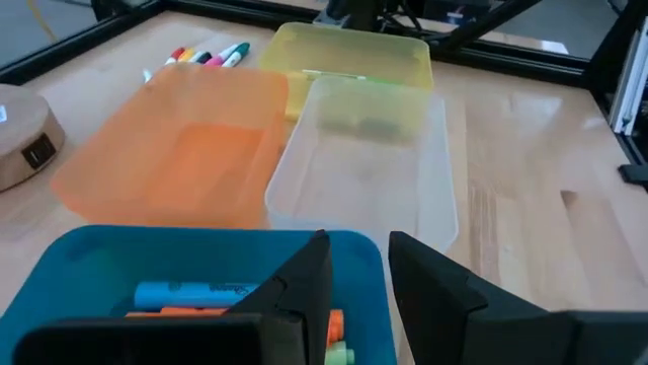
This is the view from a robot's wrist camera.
What's the z-distance of the point at (195,106) from the camera?
A: 0.195 metres B: 0.106 metres C: 0.357 metres D: 0.654 metres
C

Checking: how far is the point at (579,189) from my camera right now?
A: 1.033 metres B: 0.596 metres C: 0.344 metres
C

Depth estimate for the point at (470,165), please.
A: 1.364 metres B: 0.357 metres C: 0.698 metres
B

Give me the depth of the point at (97,28).
A: 5.011 metres B: 1.060 metres C: 2.305 metres D: 0.488 metres
D

